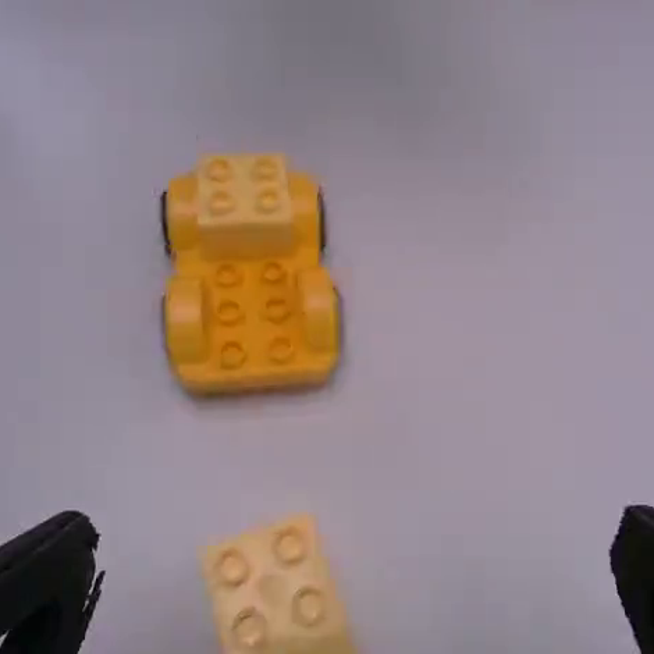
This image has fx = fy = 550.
Query: On which side, left or right, of the fingers is the yellow block at 278,612?
Options: right | left
Result: left
Query: how far is the yellow block at 278,612 in front of gripper along the direction its pointing
Options: 0.03 m | 0.06 m | 0.13 m | 0.01 m
Result: 0.03 m
Query: In the gripper's camera frame: up or down to point at the yellow block at 278,612?
Options: up | down
Result: down
